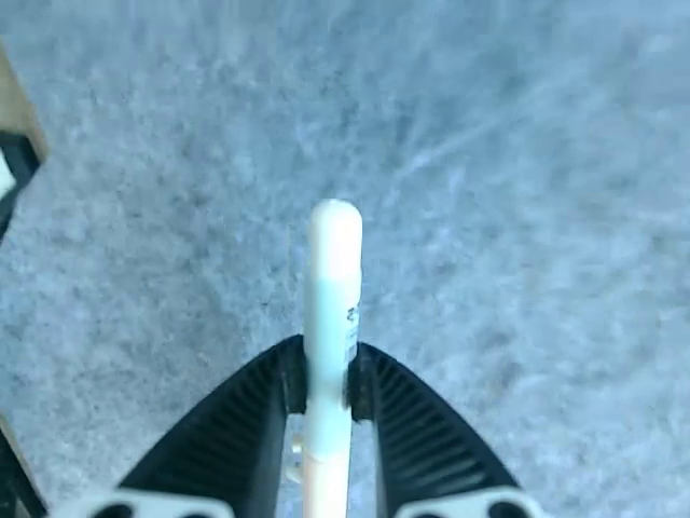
Point x=594, y=253 appears at a camera distance of 5.6 inches.
Between point x=433, y=317 and point x=153, y=109, the nearer to the camera turns out to be point x=153, y=109.
The distance of point x=153, y=109 from point x=113, y=386 is about 3.5 inches.
By my estimate, point x=455, y=266 is 5.7 inches from the camera.
The distance between the lens and point x=440, y=63 is 4.9 inches.
